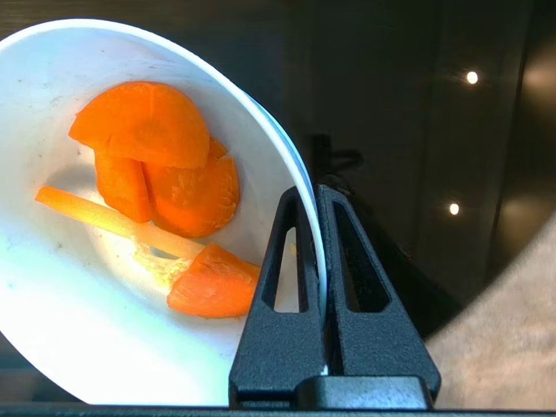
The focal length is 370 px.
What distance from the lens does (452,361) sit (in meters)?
0.795

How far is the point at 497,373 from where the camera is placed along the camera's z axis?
0.808 m

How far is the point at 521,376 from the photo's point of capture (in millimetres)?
813

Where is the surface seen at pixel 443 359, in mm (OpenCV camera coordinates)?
(358, 326, 792)

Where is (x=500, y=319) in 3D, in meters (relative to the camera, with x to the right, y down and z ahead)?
(0.470, 0.235, 0.769)

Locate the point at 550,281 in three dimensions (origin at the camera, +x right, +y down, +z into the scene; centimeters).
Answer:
(56.0, 15.0, 74.7)

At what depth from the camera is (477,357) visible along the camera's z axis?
2.608ft

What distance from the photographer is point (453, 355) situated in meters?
0.792

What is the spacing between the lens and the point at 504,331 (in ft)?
2.549

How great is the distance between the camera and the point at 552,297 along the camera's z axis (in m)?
0.757

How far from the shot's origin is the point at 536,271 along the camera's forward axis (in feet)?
2.429

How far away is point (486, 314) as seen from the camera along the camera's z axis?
0.765m
